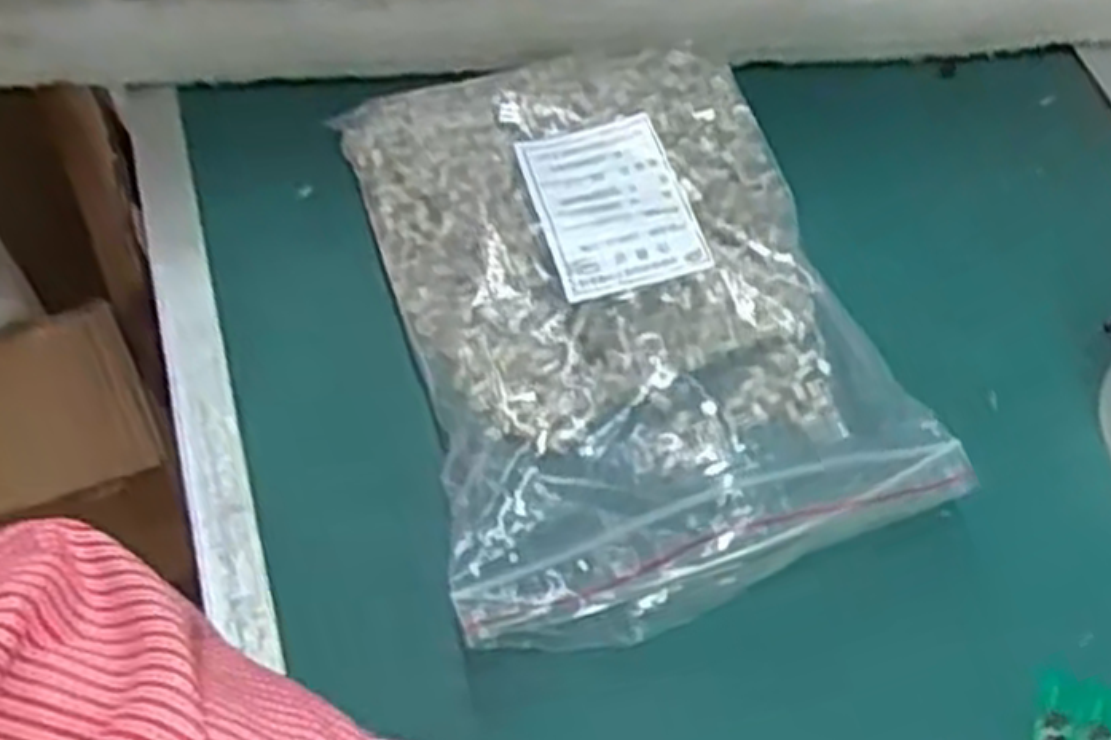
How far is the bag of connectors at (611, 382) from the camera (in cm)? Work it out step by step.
Edge pixels: (529, 64), (672, 628)
True size ≈ 20.1 cm
Size in the image = √((672 − 529)² + (628 − 64)²) = 582 px
Focal length ≈ 1260 px
Depth = focal length × true size / size in the image = 1260 × 20.1 / 582 = 43.5 cm
